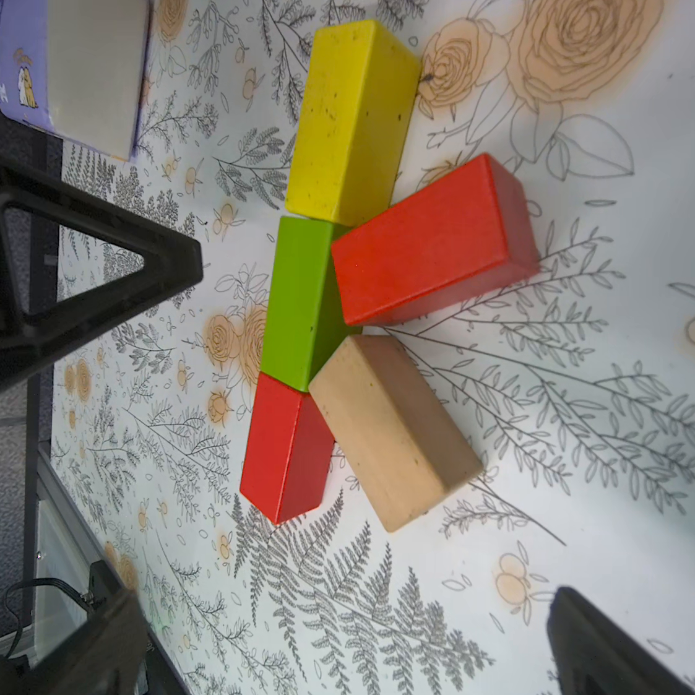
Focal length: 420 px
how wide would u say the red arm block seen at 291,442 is 0.037 meters
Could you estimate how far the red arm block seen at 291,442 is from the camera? 0.171 meters
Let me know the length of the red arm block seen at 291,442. 0.057 meters
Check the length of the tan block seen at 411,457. 0.060 meters
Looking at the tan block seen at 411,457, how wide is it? 0.038 meters
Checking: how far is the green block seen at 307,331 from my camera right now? 0.161 meters
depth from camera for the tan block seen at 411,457 0.133 meters
